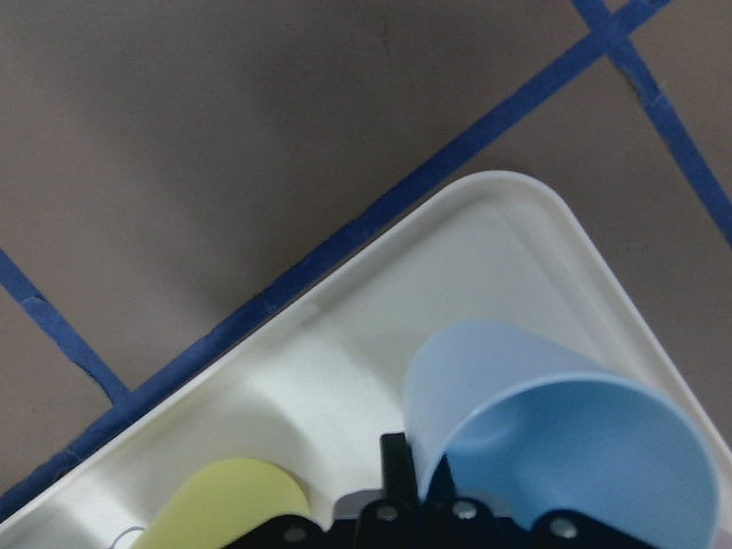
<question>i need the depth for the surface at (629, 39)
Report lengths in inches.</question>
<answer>~8.1 in.</answer>
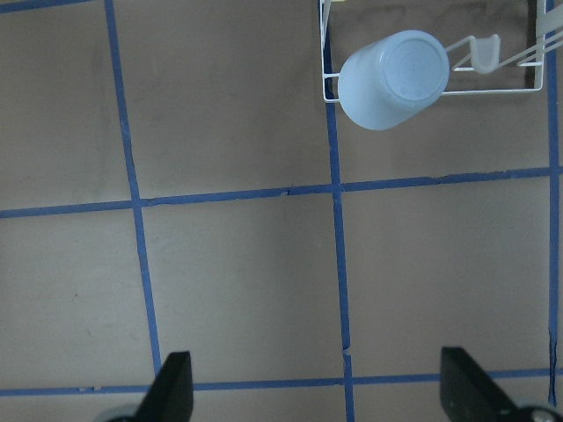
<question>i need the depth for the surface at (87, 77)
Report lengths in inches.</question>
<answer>~18.6 in.</answer>
